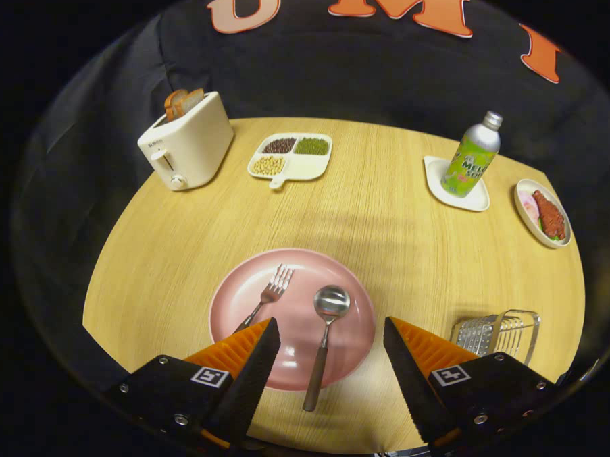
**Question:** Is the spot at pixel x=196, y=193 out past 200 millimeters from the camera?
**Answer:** Yes.

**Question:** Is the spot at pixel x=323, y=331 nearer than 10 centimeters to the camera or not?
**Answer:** No.

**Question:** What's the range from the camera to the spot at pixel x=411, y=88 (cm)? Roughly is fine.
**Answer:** About 43 centimeters.

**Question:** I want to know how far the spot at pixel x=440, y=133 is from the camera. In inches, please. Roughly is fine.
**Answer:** Its depth is about 21 inches.

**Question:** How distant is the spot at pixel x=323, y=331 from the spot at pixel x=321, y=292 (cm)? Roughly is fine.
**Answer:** Just about 6 centimeters.

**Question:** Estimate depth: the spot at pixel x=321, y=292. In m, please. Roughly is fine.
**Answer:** It's about 0.25 meters away.

